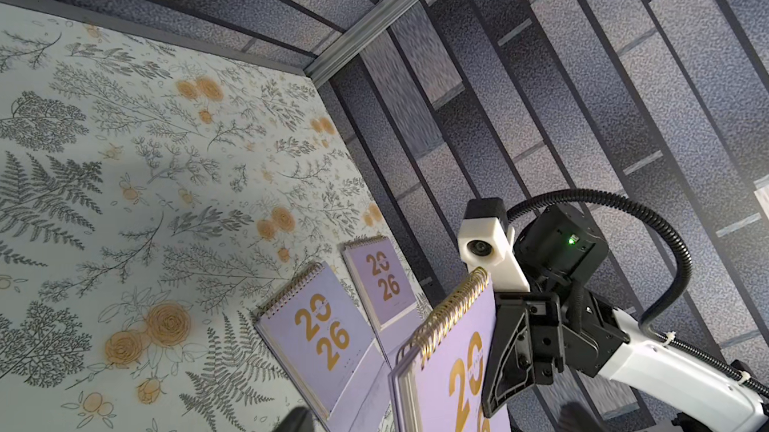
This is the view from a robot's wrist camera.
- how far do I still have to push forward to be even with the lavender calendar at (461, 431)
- Something like 0.062 metres.
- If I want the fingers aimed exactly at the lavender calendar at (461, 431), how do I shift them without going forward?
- 0.015 metres right and 0.096 metres down should do it.
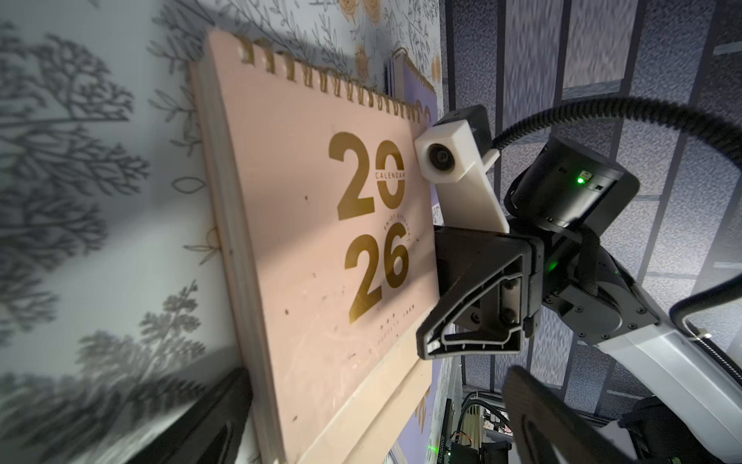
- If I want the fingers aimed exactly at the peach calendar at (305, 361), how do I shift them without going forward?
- 0.026 metres left and 0.003 metres up should do it.
